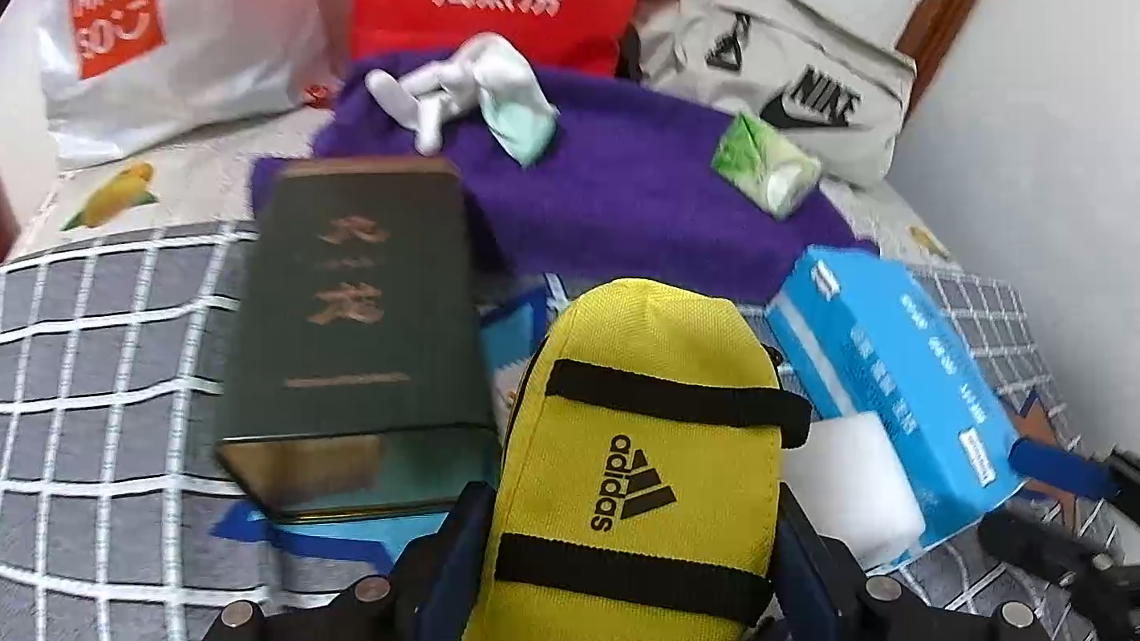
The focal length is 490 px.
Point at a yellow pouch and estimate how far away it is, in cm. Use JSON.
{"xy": [650, 424], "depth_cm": 11.8}
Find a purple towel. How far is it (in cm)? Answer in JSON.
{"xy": [623, 196], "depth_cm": 29.9}
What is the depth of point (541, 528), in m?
0.104
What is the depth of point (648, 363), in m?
0.124
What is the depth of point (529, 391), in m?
0.123
